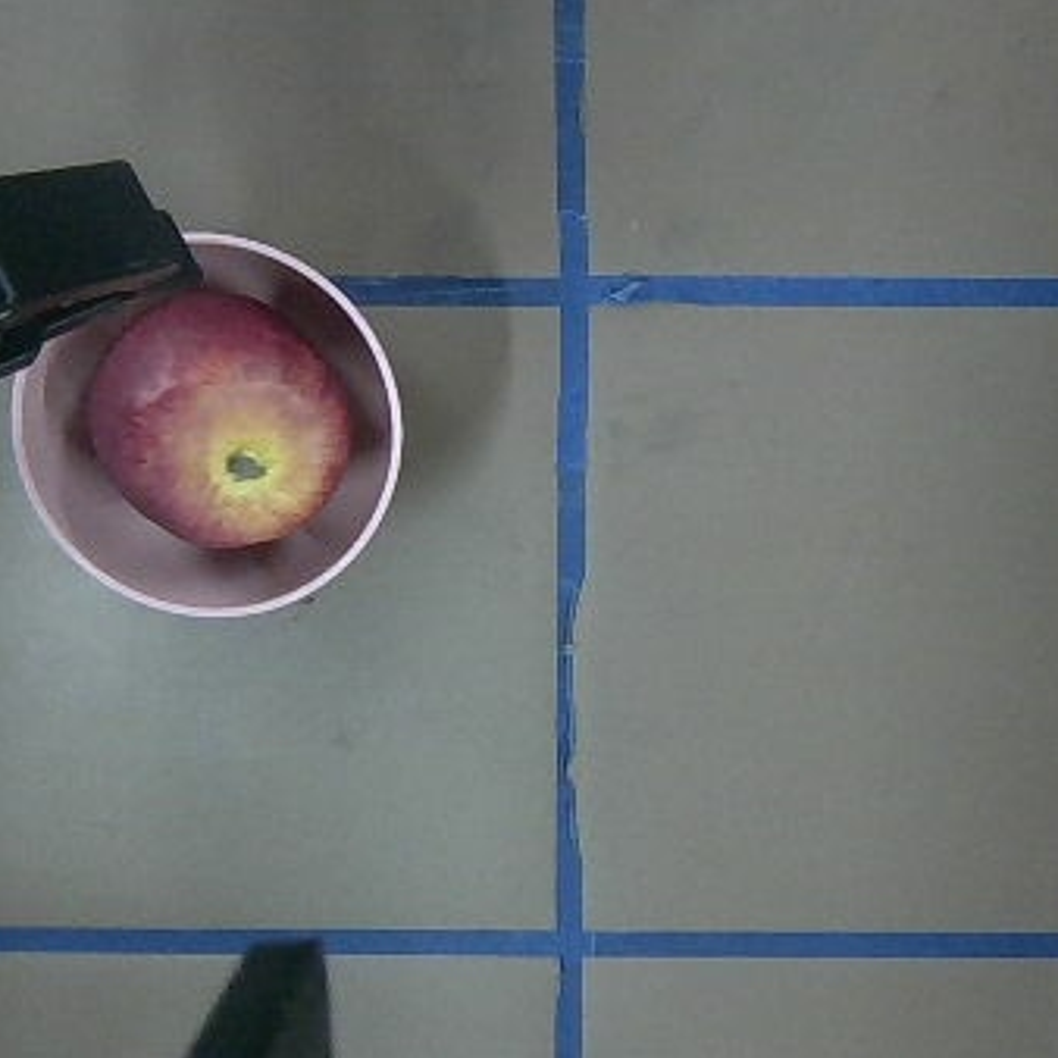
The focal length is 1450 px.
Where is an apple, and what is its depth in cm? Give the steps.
Location: (214, 408)
Opposite edges: (126, 330), (312, 516)
Size in pixels = √((312 − 126)² + (516 − 330)²) = 263 px
True size ≈ 8.1 cm
Distance from the camera = focal length × true size ÷ size in pixels = 1450 × 8.1 ÷ 263 = 44.7 cm
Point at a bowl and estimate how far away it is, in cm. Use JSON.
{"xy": [179, 577], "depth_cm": 47.3}
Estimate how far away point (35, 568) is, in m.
0.514
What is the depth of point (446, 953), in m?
0.538
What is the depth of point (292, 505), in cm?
46.4
